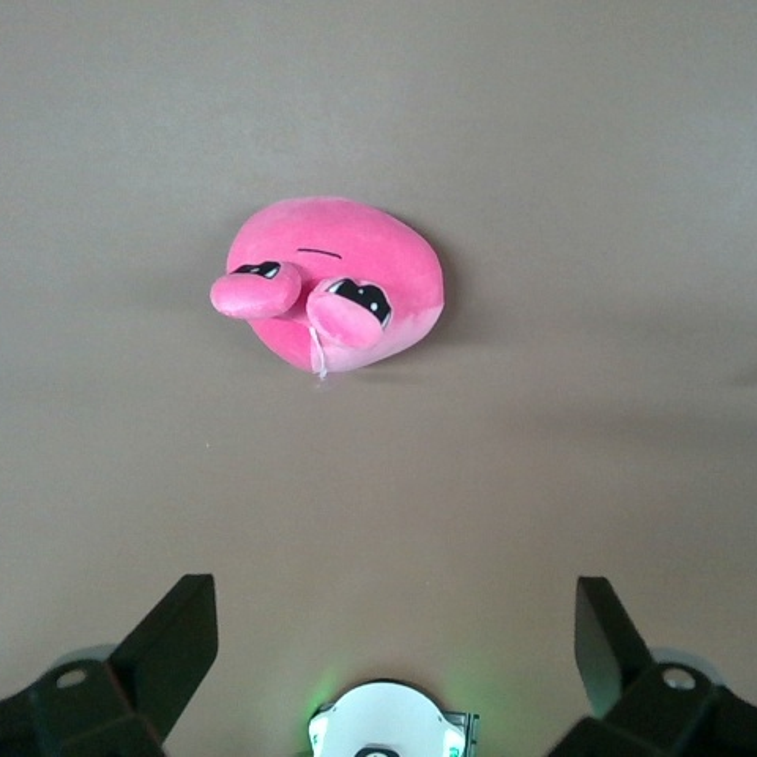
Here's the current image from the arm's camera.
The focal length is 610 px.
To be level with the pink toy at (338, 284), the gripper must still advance 25 centimetres.
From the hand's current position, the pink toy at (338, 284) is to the left.
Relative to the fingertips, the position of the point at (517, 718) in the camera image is lower.
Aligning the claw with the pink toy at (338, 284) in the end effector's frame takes 5 centimetres left and 11 centimetres up.
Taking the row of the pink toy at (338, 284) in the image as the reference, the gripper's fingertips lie below it.
